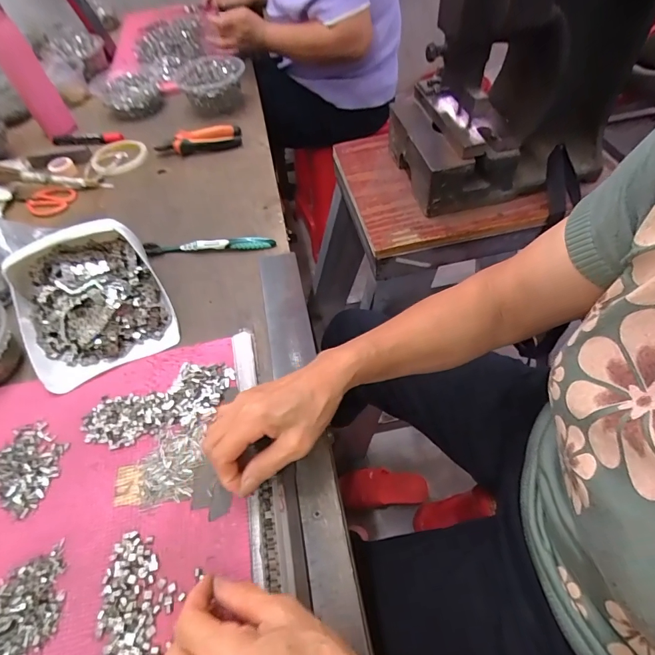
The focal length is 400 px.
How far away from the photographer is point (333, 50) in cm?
92.4

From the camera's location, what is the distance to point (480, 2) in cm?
45.7

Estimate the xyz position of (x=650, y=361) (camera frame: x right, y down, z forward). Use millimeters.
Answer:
(200, 21, 249)

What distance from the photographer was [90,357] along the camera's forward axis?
17.62 inches

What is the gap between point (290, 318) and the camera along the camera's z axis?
469 millimetres

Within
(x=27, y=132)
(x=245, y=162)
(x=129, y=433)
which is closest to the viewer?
(x=129, y=433)

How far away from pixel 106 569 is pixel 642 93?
0.812m

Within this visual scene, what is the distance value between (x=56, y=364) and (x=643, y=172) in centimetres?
55.3

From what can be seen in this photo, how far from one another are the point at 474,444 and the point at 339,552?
0.298 metres

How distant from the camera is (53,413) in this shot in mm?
415

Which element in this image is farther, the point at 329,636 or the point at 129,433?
the point at 129,433

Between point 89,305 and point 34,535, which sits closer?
point 34,535

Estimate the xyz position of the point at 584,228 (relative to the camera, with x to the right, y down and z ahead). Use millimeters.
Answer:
(196, -75, 305)

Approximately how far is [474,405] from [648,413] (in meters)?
0.324

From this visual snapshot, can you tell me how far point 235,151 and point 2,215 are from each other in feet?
1.296

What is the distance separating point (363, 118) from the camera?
1.348m

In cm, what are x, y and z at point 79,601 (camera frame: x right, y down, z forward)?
(-19.4, 21.5, 31.4)

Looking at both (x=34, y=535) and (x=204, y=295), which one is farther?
(x=204, y=295)

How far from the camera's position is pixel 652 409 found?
0.244 metres

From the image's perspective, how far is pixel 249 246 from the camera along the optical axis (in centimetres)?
54.6

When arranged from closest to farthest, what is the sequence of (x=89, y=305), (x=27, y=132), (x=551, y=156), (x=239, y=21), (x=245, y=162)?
(x=89, y=305), (x=551, y=156), (x=245, y=162), (x=27, y=132), (x=239, y=21)

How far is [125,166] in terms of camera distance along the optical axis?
707 mm

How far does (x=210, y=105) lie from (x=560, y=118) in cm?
62.0
